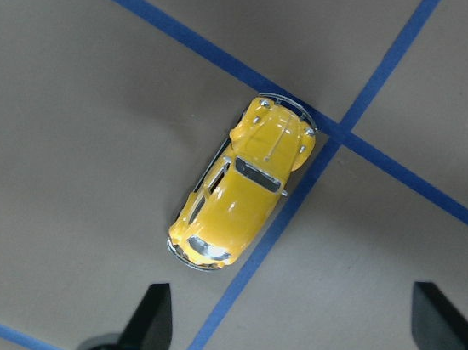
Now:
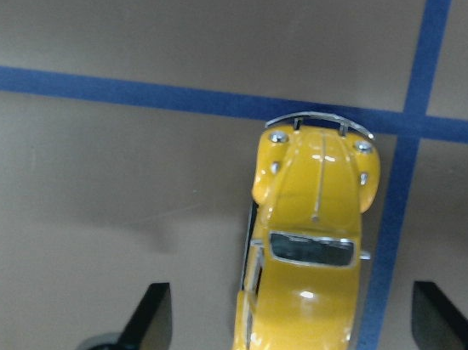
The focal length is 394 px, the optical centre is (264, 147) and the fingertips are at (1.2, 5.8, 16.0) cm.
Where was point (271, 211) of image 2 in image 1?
[243, 144]
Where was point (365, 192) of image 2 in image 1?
[299, 158]
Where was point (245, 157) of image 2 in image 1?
[235, 108]
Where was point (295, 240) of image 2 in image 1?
[249, 167]
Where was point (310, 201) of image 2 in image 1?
[267, 148]
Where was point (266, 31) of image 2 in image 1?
[284, 37]
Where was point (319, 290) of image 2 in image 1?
[252, 199]
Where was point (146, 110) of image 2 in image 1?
[187, 50]
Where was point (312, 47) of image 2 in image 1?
[306, 60]
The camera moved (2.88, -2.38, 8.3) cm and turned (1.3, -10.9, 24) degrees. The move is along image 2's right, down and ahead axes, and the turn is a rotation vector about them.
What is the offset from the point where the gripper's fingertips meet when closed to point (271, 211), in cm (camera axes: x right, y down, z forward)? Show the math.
Same point in image 1: (243, 144)
Lens distortion: small
With the camera's turn undone = (243, 144) rotated by (-1.3, 10.9, -24) degrees = (319, 146)
Parallax in y = 146 − 211 = -65 px
Pixels from centre = 146 − 147 = -1 px
Depth = (focal length × move down − pixels from centre × move ahead) ÷ parallax = (394 × (-2.38) − (-1) × 8.3) ÷ (-65) = (-937.72 − (-8.3)) ÷ (-65) = -929.42 ÷ (-65) = 14.3 cm
Right of the camera = (x − centre x) × depth ÷ focal length = (271 − 264) × 14.3 ÷ 394 = 0.3 cm
Down from the camera = (y − centre y) × depth ÷ focal length = (211 − 147) × 14.3 ÷ 394 = 2.3 cm
From the fingertips = (right, down, depth) − fingertips = (0.3, 2.3, 14.3) − (1.2, 5.8, 16.0) = (-0.9, -3.5, -1.7) cm
Is that point where the fingertips would close? no
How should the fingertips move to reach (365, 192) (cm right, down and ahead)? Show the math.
Same point in image 1: (299, 158)
Lens distortion: small
With the camera's turn undone = (299, 158) rotated by (-1.3, 10.9, -24) degrees = (378, 136)
Parallax in y = 136 − 192 = -56 px
Pixels from centre = 136 − 147 = -11 px
Depth = (focal length × move down − pixels from centre × move ahead) ÷ parallax = (394 × (-2.38) − (-11) × 8.3) ÷ (-56) = (-937.72 − (-91.3)) ÷ (-56) = -846.42 ÷ (-56) = 15.1 cm
Right of the camera = (x − centre x) × depth ÷ focal length = (365 − 264) × 15.1 ÷ 394 = 3.9 cm
Down from the camera = (y − centre y) × depth ÷ focal length = (192 − 147) × 15.1 ÷ 394 = 1.7 cm
From the fingertips = (right, down, depth) − fingertips = (3.9, 1.7, 15.1) − (1.2, 5.8, 16.0) = (2.7, -4.1, -0.9) cm
Is that point where the fingertips would close? no
